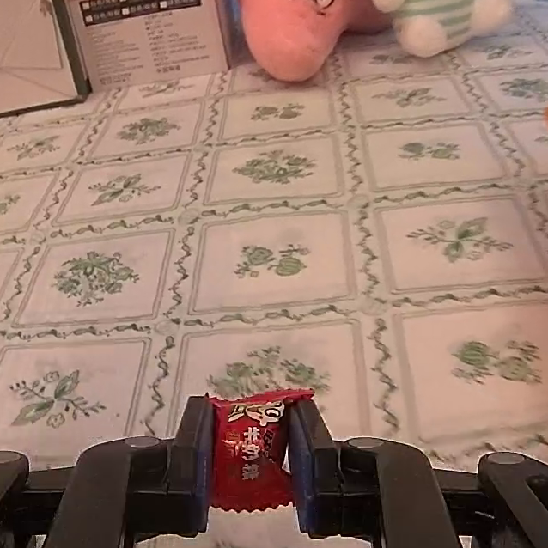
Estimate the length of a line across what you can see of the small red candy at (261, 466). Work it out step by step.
Actual size: about 2.5 cm
Opposite edges: (261, 394), (262, 510)
Size in the image = sqrt((262 - 261)^2 + (510 - 394)^2) = 116 px
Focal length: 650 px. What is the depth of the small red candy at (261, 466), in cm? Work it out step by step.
Depth = focal length * actual size / size in the image = 650 * 2.5 / 116 = 14.0 cm
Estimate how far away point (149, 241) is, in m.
0.379
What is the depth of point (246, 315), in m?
0.317
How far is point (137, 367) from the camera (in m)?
0.300
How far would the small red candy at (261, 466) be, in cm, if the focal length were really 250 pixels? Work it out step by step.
Depth = focal length * actual size / size in the image = 250 * 2.5 / 116 = 5.4 cm
